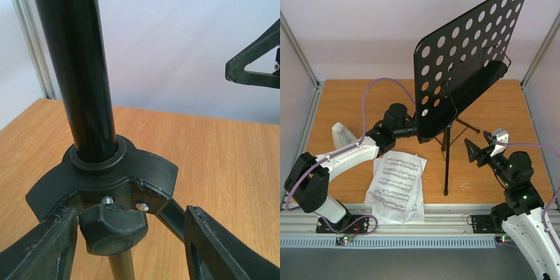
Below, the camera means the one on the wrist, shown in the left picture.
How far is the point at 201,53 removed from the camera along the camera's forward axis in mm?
559

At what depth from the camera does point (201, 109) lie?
2.129ft

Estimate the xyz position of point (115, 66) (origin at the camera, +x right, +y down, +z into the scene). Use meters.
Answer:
(-0.068, -0.207, 0.635)

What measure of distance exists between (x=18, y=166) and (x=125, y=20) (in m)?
0.426

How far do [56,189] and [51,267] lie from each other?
0.039m

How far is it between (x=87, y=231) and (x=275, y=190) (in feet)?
1.391

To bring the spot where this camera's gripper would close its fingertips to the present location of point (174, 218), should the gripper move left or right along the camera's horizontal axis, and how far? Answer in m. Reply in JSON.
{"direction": "right", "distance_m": 0.023}

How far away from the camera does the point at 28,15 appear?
59.8cm

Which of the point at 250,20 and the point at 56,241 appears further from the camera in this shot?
the point at 250,20

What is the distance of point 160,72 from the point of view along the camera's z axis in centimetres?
61.4

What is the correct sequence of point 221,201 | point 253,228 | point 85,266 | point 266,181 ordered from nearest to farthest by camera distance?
point 85,266 → point 253,228 → point 221,201 → point 266,181

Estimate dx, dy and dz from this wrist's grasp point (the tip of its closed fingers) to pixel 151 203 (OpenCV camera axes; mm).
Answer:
(9, -5, 8)

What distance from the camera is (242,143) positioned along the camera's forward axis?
0.515 m

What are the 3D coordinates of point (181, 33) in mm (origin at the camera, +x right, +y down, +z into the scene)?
(97, -253, 544)

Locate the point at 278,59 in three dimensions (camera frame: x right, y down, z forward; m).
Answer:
(0.121, -0.071, 0.204)

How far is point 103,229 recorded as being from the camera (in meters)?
0.080

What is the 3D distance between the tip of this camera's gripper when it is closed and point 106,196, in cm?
1.4

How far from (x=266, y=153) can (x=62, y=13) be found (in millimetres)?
509

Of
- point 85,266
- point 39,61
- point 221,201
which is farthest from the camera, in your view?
point 39,61

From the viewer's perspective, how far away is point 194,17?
0.517 metres

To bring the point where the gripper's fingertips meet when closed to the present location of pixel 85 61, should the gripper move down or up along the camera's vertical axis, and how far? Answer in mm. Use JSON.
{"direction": "up", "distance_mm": 64}

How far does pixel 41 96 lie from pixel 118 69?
11.13 inches

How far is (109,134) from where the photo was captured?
0.374ft

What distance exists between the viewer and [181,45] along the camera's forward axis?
56.0 cm

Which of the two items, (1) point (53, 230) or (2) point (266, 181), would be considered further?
(2) point (266, 181)

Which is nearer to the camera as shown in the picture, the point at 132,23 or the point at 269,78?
the point at 269,78

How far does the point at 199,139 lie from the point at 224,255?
0.480 metres
